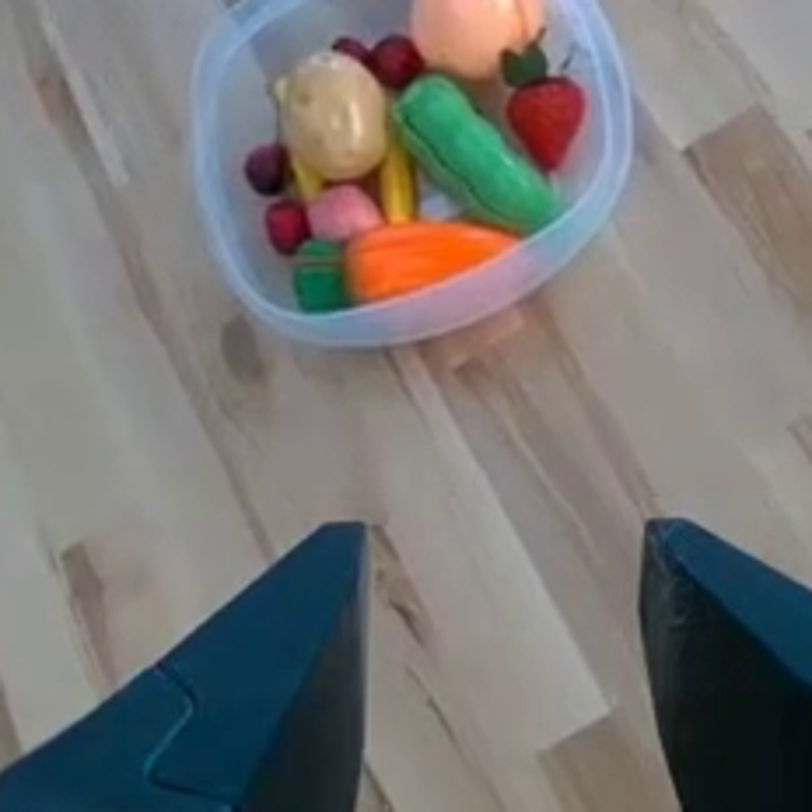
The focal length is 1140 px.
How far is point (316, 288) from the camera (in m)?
0.457
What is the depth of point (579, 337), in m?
0.452
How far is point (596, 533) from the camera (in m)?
0.426
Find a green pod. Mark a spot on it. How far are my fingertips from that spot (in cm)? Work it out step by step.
Where the fingertips would meet: at (520, 572), depth: about 10.9 cm
Green pod: at (477, 166), depth: about 44.6 cm
Ahead = object depth - fingertip depth = 44.6 - 10.9 = 33.7 cm
Right of the fingertips: about 1.6 cm
Down from the fingertips: about -10.2 cm
Total distance = sqrt(ahead^2 + right^2 + down^2) = sqrt(33.7^2 + 1.6^2 + (-10.2)^2) = 35.2 cm
